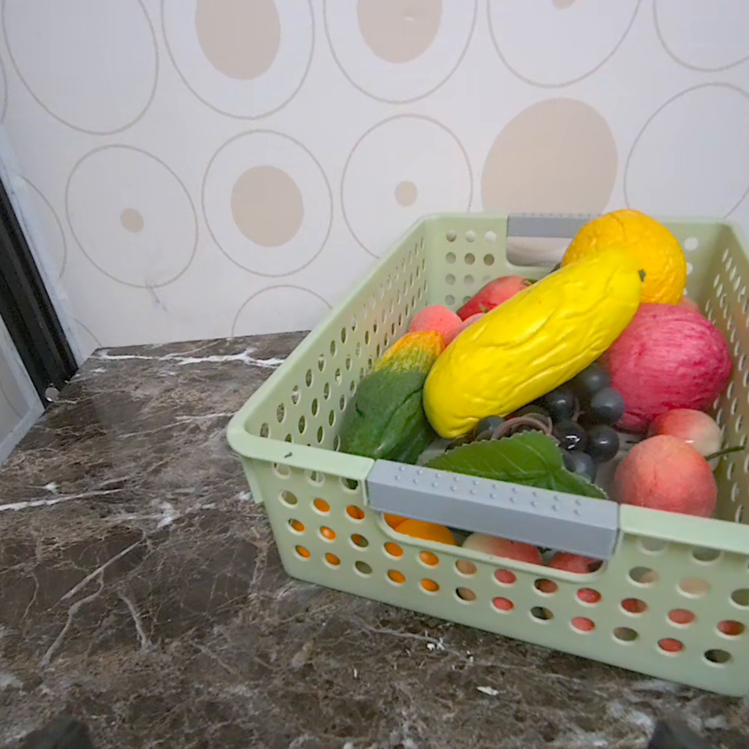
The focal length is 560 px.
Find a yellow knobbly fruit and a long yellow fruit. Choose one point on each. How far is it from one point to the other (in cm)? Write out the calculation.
Yellow knobbly fruit: pixel (623, 228), depth ≈ 33.0 cm
Long yellow fruit: pixel (551, 327), depth ≈ 27.1 cm
Difference in the image plane ≈ 9.1 cm
Depth difference = 33.0 - 27.1 = 5.9 cm
Total distance = √(difference in the image plane² + depth difference²) = √(9.1² + 5.9²) = 10.8 cm
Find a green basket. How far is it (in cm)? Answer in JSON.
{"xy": [684, 610], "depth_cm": 18.4}
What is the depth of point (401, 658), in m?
0.229
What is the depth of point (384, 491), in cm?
19.0
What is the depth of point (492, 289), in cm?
39.4
